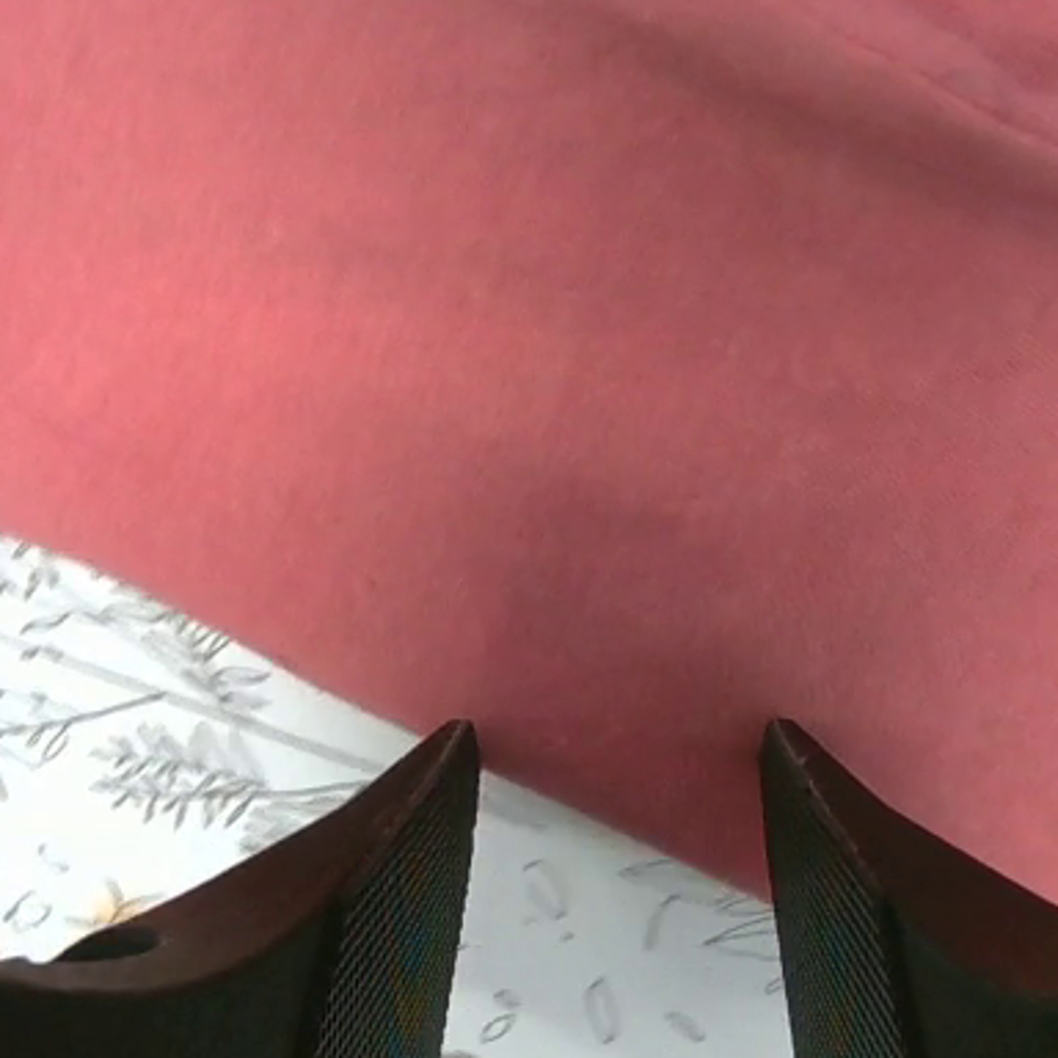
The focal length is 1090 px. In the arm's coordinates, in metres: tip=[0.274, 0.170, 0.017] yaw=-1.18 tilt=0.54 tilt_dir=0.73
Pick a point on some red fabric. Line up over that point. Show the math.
Red fabric: pixel (951, 351)
Where the gripper would land: (626, 722)
Gap right in the picture ≈ 0.040 m
Gap up in the picture ≈ 0.053 m
Picture right, in the arm's axes = (cos(yaw), sin(yaw)) = (cos(-1.18), sin(-1.18)) = (0.381, -0.925)
Picture up, in the arm's axes = (-sin(yaw), cos(yaw)) = (0.925, 0.381)
Move = gap right × picture right + gap up × picture up = 0.040 × (0.381, -0.925) + 0.053 × (0.925, 0.381) = (0.064, -0.017) m
Target = tip + move = (0.274, 0.170) + (0.064, -0.017) = (0.338, 0.153) m
Distance to move = √(0.064² + (-0.017)²) = 0.066 m
Lined up before moving (within 0.02 m)? 0.066 ≥ 0.02, so no
